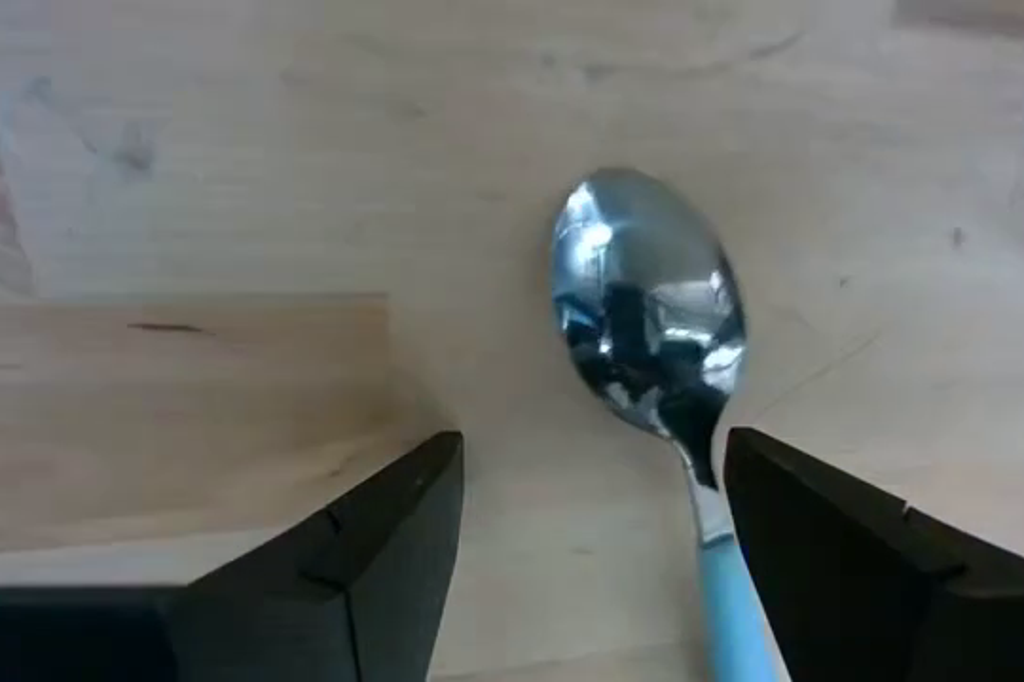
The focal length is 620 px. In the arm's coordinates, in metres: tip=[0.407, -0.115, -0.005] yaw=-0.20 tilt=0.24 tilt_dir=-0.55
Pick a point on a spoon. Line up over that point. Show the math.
Spoon: pixel (651, 311)
Where the gripper would land: (585, 429)
Gap right in the picture ≈ 0.005 m
Gap up in the picture ≈ 0.029 m
Picture right, in the arm's axes = (cos(yaw), sin(yaw)) = (cos(-0.20), sin(-0.20)) = (0.980, -0.199)
Picture up, in the arm's axes = (-sin(yaw), cos(yaw)) = (0.199, 0.980)
Move = gap right × picture right + gap up × picture up = 0.005 × (0.980, -0.199) + 0.029 × (0.199, 0.980) = (0.011, 0.027) m
Target = tip + move = (0.407, -0.115) + (0.011, 0.027) = (0.418, -0.088) m
Length of the move = √(0.011² + 0.027²) = 0.029 m
Lined up to begin with (within 0.02 m)? 0.029 ≥ 0.02, so no
